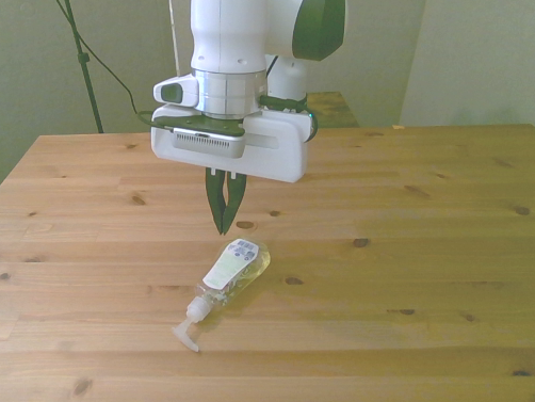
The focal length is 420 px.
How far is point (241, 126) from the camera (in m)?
0.49
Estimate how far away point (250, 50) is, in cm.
44.8
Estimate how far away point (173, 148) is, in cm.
53.6
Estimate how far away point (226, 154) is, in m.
0.51
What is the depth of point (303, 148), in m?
0.48
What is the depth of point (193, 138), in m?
0.52
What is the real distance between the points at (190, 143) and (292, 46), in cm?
17.2
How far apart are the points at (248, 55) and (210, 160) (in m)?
0.14
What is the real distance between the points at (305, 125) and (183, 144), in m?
0.15
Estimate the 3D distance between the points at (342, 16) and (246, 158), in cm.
19.8
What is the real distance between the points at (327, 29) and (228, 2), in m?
0.13
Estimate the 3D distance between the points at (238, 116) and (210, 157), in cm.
6.7
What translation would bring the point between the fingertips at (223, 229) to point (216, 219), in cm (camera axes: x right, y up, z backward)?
-0.8, 1.7, 1.5
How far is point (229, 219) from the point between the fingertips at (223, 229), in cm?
3.0
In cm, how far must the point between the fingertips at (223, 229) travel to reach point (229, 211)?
4.0
